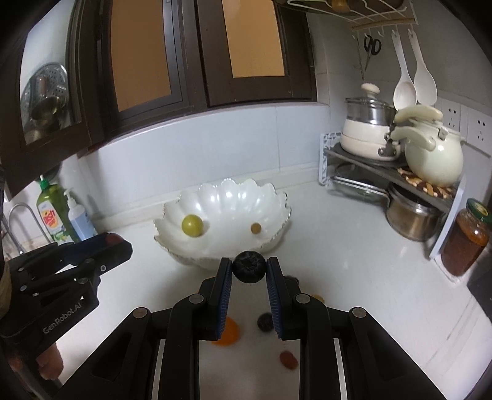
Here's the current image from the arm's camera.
In this image, the depth of the orange fruit at (231, 334) is roughly 205 mm.
Looking through the camera, the green fruit at (192, 225) is about 389 mm away.
Edge to edge, the green fruit at (192, 225) spans 48 mm.
The camera's distance to the dark blueberry at (265, 322) comes out to 221 mm.
